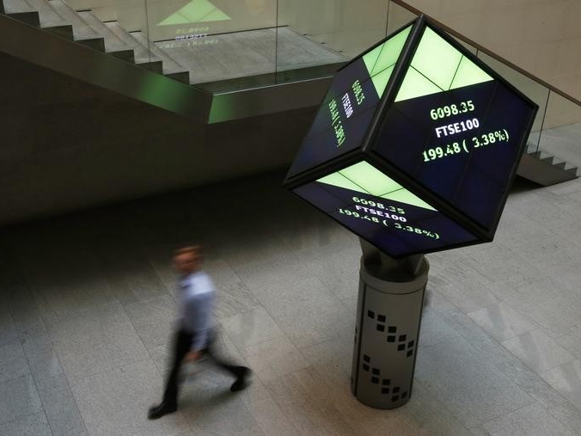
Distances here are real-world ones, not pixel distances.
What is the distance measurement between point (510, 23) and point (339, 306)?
7.11 metres

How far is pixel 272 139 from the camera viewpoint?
1179cm

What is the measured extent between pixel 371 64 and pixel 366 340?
2599 mm

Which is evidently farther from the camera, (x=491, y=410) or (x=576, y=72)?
(x=576, y=72)

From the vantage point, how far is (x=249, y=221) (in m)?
10.5

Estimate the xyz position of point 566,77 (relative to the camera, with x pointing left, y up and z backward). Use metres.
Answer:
(-5.49, 2.79, -14.28)

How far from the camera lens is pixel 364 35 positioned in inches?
370

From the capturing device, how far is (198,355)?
6803 mm

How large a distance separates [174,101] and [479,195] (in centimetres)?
388

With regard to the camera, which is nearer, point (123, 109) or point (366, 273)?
point (366, 273)

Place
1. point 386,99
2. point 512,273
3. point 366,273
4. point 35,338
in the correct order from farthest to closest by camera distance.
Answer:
point 512,273
point 35,338
point 366,273
point 386,99

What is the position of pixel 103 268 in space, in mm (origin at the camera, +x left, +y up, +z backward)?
(2439, -662, -9212)

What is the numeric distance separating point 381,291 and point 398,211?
1176 millimetres

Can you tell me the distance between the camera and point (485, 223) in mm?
5495

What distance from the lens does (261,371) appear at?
25.0ft

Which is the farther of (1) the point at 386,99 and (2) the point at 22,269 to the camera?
(2) the point at 22,269

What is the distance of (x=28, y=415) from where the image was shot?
22.7ft

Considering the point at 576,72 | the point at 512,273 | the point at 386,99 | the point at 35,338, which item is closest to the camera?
the point at 386,99

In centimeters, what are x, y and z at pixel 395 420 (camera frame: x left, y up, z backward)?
(-104, -201, -709)

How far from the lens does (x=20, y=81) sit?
29.8 ft

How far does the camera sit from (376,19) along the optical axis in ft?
30.9

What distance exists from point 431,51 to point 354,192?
1329 millimetres

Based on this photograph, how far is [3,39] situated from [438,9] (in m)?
7.68
